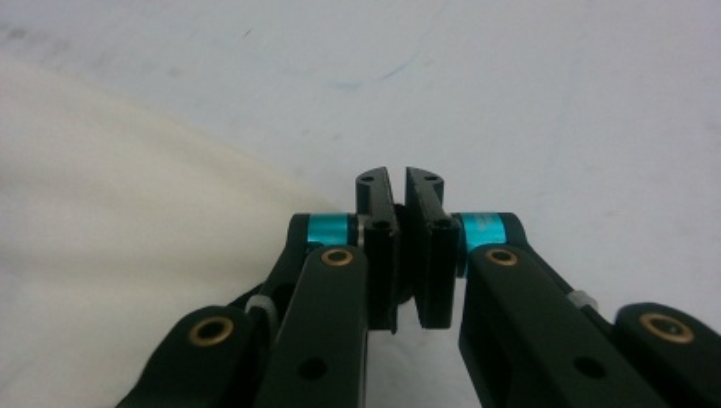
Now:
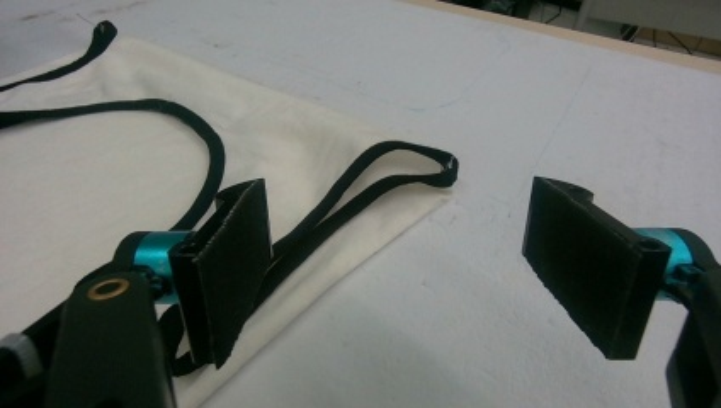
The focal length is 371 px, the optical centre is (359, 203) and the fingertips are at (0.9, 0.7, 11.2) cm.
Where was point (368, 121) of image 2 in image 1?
[263, 121]
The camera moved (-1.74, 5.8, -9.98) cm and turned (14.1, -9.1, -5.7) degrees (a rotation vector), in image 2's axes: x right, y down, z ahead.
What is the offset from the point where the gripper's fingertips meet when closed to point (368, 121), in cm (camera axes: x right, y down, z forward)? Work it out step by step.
In image 1: (263, 121)
Lens distortion: small
With the camera's turn undone = (263, 121) rotated by (-14.1, 9.1, 5.7) degrees = (329, 209)
Shift in y = 209 - 121 = 88 px
Pixels from centre = 209 - 203 = 6 px
Depth = (focal length × move down - pixels from centre × move ahead) / shift = (371 × 5.8 - 6 × (-9.98)) / 88 = (2151.8 - (-59.88)) / 88 = 2211.68 / 88 = 25.1 cm
Right of the camera = (x - centre x) × depth / focal length = (368 - 359) × 25.1 / 371 = 0.6 cm
Down from the camera = (y - centre y) × depth / focal length = (121 - 203) × 25.1 / 371 = -5.5 cm
Offset = (right, down, depth) - fingertips = (0.6, -5.5, 25.1) - (0.9, 0.7, 11.2) = (-0.3, -6.2, 13.9) cm
Is that point where the fingertips would close? no
